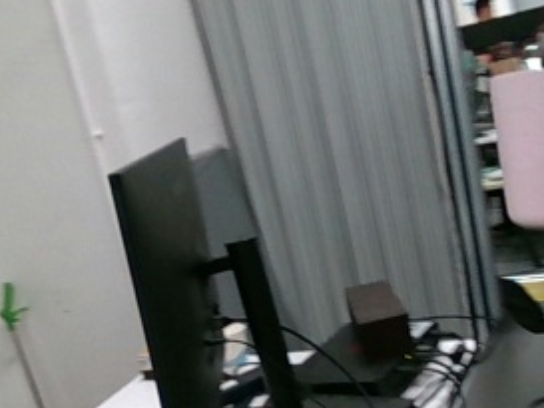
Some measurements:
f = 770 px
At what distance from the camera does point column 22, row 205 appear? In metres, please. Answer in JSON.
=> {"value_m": 2.493}
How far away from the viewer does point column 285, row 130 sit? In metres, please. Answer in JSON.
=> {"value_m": 2.669}
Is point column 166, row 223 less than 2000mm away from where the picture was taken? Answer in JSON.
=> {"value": true}
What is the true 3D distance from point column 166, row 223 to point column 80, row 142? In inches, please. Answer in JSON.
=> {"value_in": 61.5}
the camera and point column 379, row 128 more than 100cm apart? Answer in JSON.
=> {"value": true}
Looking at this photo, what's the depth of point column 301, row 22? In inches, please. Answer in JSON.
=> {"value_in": 100.9}
